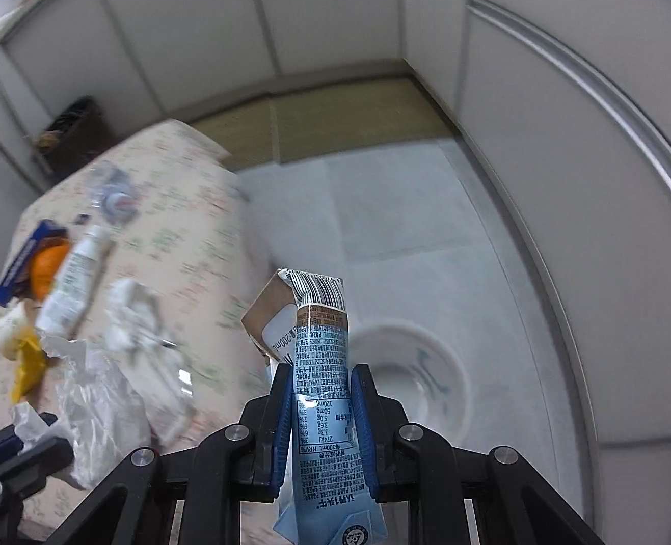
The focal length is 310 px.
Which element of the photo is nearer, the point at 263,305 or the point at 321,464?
the point at 321,464

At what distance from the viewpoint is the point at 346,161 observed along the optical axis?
71.6 cm

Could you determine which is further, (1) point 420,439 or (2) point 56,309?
(2) point 56,309

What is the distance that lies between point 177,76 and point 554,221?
1.012 metres

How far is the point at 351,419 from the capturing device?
0.105 meters

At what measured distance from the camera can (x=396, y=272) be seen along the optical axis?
1.850 ft

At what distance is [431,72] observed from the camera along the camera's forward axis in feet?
2.207

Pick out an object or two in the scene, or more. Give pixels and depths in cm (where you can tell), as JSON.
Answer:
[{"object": "white bin", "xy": [429, 374], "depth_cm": 39.8}, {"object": "flattened blue milk carton", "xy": [322, 394], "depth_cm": 10.6}, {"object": "wrapper", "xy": [93, 419]}, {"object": "blue packet", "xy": [24, 262]}]

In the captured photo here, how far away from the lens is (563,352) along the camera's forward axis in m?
0.451

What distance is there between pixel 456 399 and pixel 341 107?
815mm

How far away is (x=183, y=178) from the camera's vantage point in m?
0.381

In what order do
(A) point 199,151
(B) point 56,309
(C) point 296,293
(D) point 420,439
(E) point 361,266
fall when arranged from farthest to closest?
(E) point 361,266 > (A) point 199,151 > (B) point 56,309 > (C) point 296,293 > (D) point 420,439

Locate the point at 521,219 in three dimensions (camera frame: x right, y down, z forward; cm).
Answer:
(33.3, -10.0, 48.7)

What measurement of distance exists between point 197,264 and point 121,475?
0.904ft

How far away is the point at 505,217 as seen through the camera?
1.958 ft

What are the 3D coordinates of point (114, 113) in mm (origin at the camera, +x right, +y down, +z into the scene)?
(-715, -541, 747)

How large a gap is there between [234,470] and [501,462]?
70 mm

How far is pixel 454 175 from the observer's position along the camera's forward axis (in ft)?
2.175
